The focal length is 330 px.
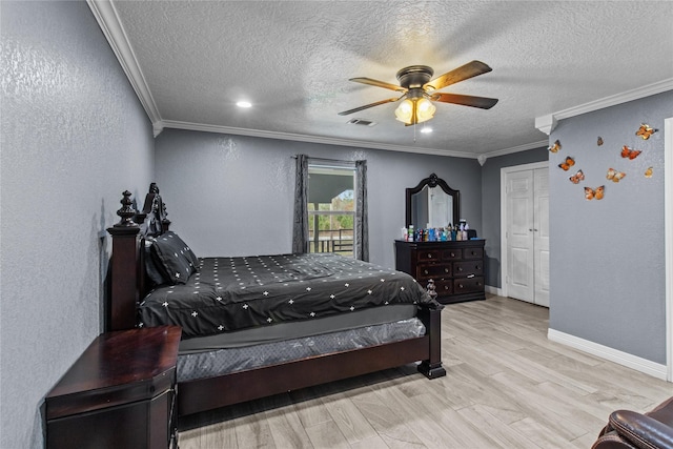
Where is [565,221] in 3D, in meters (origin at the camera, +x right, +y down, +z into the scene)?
(2.43, -0.03, 3.46)

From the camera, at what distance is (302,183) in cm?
437

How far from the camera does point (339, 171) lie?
490 centimetres

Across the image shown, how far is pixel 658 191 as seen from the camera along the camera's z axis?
8.94 feet

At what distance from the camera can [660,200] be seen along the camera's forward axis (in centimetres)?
271

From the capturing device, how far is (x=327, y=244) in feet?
16.0

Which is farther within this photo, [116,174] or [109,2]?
[116,174]

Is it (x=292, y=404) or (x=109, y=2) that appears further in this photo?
(x=292, y=404)

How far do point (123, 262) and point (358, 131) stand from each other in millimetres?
3134

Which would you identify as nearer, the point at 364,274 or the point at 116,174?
the point at 116,174

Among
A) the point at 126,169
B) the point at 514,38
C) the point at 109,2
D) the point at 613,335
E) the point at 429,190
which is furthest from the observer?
the point at 429,190

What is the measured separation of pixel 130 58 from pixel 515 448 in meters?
3.44

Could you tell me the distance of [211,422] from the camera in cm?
213

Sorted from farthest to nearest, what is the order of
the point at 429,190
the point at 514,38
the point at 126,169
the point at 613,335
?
1. the point at 429,190
2. the point at 613,335
3. the point at 126,169
4. the point at 514,38

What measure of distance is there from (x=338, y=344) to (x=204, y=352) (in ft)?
3.00

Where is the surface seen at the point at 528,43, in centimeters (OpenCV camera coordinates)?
(122, -115, 206)

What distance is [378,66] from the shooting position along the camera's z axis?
7.82ft

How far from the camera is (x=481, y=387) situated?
2521mm

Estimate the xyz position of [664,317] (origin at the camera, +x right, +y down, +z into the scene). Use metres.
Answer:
(2.72, 0.77, 2.70)

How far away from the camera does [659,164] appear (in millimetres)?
2721

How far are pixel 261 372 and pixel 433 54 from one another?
2.42 meters

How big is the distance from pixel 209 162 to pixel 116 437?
3.31m

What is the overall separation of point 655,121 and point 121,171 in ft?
13.9
